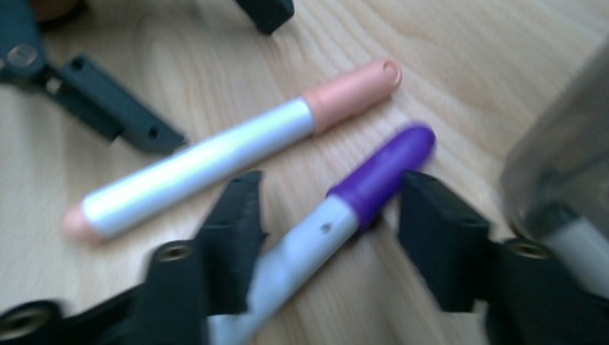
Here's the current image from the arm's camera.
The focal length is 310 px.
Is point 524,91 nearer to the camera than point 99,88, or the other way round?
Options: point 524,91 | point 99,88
point 99,88
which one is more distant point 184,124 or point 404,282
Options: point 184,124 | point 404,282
point 184,124
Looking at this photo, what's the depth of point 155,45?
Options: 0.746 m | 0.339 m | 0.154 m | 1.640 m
0.154 m
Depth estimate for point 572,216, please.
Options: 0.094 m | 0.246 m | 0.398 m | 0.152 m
0.094 m
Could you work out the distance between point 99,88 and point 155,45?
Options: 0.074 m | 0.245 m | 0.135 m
0.074 m
